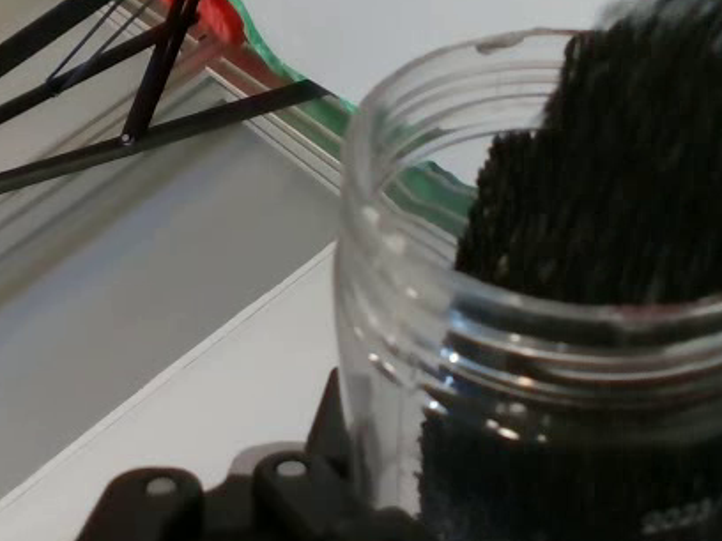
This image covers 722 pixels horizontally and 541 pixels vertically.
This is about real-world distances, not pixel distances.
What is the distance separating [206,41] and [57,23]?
27.7 cm

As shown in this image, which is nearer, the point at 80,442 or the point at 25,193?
the point at 80,442

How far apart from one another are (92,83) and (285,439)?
0.53 m

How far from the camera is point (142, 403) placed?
889mm

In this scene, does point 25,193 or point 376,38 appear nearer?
point 376,38

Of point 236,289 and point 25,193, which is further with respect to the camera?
point 25,193

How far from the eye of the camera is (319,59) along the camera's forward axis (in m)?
0.71

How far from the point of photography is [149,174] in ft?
3.63

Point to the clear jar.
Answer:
(577, 386)

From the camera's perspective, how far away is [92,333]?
0.97 m

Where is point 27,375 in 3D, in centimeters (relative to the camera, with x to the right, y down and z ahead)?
(-29.9, 9.5, 95.5)

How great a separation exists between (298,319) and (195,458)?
14.6cm

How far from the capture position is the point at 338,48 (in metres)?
0.66

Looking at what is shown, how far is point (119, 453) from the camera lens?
856 mm

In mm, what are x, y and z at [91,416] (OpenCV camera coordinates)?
(-227, 123, 896)

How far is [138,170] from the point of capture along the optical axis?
3.627ft

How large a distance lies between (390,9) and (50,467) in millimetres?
504

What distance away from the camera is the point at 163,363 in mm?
914
